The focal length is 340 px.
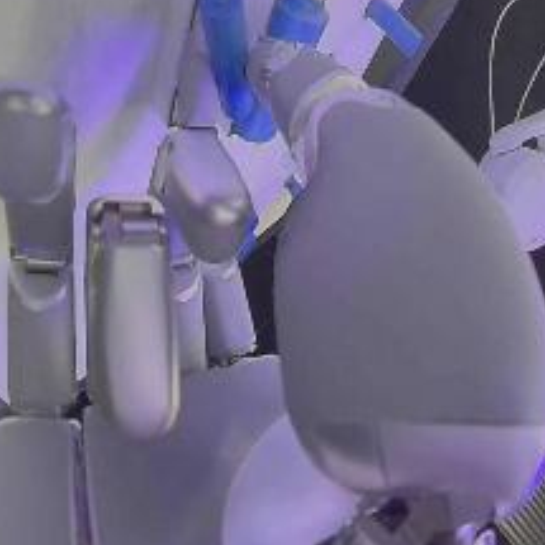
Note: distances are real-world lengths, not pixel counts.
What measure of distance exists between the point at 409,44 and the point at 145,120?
17.8cm

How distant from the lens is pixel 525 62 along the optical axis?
20.72 inches

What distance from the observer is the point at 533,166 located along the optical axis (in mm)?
279

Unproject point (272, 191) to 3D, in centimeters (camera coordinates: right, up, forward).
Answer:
(0.0, 6.6, 34.9)

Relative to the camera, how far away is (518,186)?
0.939ft

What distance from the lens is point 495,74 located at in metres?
0.567

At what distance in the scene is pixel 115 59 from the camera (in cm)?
9.5

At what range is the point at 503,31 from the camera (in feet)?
1.716

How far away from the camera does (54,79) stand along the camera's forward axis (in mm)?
83

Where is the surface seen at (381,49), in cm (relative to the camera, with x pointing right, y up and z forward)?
(12.6, 19.4, 33.6)

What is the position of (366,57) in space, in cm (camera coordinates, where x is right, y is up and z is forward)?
(9.4, 16.3, 29.5)

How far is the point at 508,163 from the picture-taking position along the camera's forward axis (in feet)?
0.977

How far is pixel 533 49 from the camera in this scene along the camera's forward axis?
1.667 feet

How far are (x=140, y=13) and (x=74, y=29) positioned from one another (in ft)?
0.075

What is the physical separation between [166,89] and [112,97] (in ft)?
0.084

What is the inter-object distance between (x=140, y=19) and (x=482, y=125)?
29.62 inches
